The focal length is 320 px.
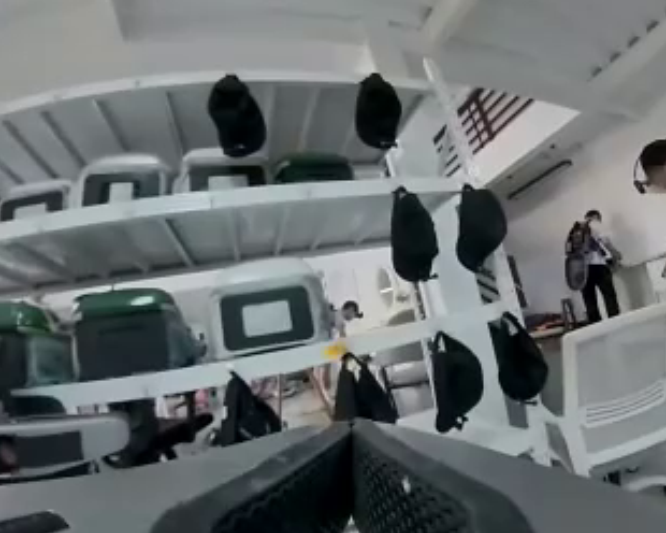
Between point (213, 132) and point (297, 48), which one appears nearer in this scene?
point (213, 132)

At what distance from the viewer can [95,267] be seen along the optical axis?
44.30 inches

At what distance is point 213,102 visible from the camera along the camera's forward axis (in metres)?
0.792

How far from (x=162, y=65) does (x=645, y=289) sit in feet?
16.355

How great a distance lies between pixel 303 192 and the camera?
33.58 inches

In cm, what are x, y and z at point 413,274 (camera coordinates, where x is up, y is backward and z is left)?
(-2.1, -86.7, -22.0)

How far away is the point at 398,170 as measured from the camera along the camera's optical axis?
1578mm

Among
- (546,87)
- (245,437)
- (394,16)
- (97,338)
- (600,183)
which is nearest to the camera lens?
(245,437)

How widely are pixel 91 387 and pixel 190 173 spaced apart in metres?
0.641

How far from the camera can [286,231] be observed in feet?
3.765

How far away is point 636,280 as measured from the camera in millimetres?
2962

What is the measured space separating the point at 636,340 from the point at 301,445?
1223mm

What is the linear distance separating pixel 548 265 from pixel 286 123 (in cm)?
430.6

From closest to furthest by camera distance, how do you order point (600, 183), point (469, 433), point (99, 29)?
point (469, 433) < point (99, 29) < point (600, 183)

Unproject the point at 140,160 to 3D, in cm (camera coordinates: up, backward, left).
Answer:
(32.5, -89.9, 59.4)

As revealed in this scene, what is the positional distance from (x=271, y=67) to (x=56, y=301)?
5.270ft

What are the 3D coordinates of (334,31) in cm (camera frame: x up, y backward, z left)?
(146.6, -176.3, 0.8)

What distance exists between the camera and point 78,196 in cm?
81.8

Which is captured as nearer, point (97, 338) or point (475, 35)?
point (97, 338)

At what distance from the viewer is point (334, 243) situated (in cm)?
147.4

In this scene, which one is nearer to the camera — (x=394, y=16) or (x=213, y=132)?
(x=213, y=132)

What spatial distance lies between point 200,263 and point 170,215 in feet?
1.901

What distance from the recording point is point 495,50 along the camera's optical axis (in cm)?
208.2
